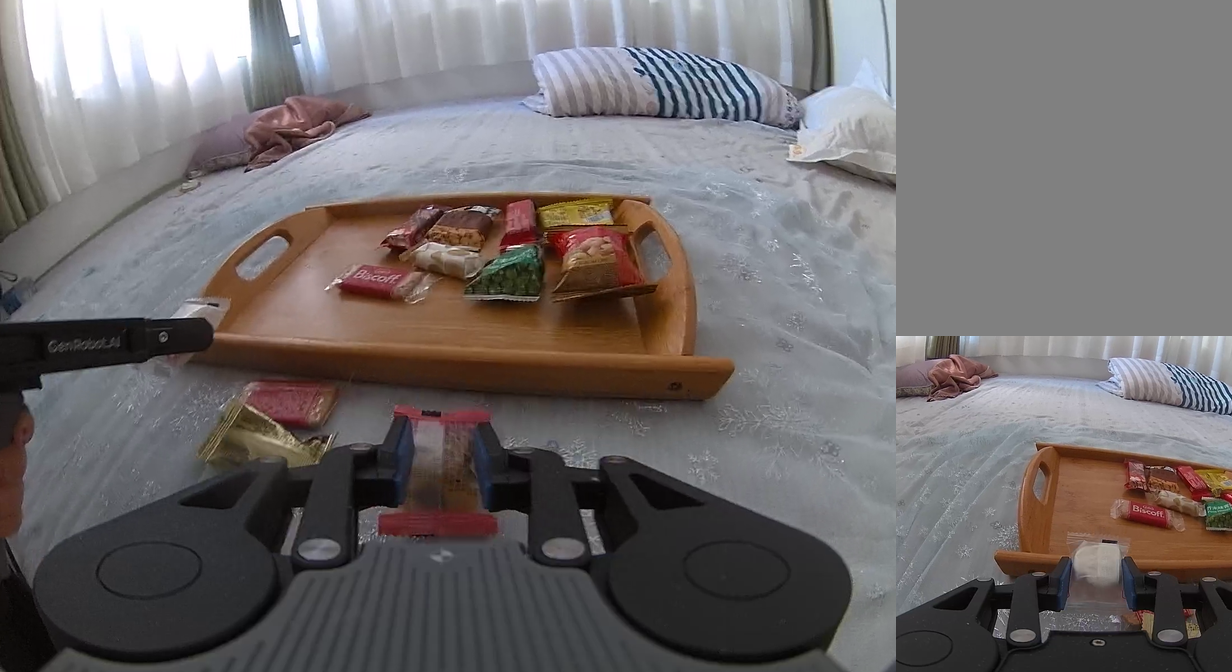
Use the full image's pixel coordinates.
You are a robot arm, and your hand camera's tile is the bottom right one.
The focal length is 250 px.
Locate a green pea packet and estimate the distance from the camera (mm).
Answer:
(1222, 515), 271 mm

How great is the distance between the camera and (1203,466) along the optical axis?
406 millimetres

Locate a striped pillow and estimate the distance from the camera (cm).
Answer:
[1181,386], 109.4 cm

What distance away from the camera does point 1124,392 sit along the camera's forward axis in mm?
1049

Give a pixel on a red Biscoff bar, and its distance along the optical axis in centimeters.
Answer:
(1145,512), 28.7 centimeters

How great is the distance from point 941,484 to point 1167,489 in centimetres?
31.9

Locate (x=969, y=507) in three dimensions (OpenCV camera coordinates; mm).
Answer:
(-112, 4, 283)

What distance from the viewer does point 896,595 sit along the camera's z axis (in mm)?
175

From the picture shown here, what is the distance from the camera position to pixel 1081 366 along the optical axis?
1473 mm

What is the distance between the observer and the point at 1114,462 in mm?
412

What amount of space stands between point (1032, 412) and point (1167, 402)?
75.9cm

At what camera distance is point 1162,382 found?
3.517 feet

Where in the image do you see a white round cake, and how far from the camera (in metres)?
[1098, 568], 0.147 metres

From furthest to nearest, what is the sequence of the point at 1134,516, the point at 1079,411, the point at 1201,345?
the point at 1201,345 → the point at 1079,411 → the point at 1134,516

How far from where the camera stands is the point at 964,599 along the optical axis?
8.5 cm

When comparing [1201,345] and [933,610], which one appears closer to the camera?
[933,610]

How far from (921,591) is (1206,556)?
0.287 meters

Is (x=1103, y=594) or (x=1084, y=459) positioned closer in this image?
(x=1103, y=594)

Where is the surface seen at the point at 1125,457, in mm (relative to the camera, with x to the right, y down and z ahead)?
(103, -79, 408)

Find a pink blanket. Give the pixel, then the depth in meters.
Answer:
[958, 376], 0.991 meters

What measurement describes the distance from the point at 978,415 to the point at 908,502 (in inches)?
16.99

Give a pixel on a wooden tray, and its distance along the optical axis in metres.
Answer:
(1046, 492), 0.309 metres

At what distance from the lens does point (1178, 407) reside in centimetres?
109.7
